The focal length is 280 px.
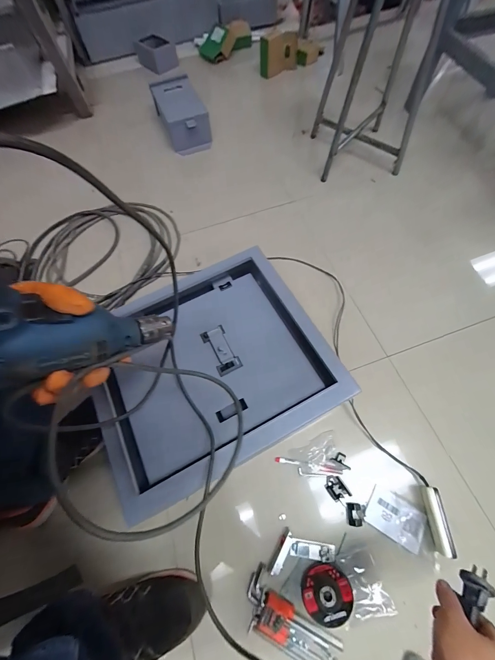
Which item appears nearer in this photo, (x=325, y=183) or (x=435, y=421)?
(x=435, y=421)

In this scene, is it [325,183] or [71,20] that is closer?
[325,183]

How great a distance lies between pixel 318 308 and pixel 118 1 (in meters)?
2.443

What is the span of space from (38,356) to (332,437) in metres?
0.559

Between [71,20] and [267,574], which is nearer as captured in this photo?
[267,574]

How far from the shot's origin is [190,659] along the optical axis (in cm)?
47.9

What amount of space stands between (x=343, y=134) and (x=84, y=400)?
1.108 metres

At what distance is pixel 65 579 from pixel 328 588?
1.428 feet

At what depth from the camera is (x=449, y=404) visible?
2.071 ft

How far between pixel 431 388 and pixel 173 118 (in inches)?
49.12

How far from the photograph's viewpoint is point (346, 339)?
70.6cm

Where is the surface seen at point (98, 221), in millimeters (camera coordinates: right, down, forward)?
(-499, -365, 924)

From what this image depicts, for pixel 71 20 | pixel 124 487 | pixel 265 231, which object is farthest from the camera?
pixel 71 20

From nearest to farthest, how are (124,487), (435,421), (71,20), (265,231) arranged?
1. (124,487)
2. (435,421)
3. (265,231)
4. (71,20)

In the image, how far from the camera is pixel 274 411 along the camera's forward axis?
0.523 meters

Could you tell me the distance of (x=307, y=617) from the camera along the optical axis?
48.6cm

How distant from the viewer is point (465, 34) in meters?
1.000

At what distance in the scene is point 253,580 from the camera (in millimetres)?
511

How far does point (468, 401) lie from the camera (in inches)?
24.57

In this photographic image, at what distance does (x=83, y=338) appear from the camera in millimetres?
272

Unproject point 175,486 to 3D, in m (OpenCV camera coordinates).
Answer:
(-0.116, 0.252, 0.445)

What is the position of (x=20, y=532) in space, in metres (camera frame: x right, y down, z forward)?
(-0.446, 0.398, 0.540)

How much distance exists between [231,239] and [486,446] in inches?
33.94
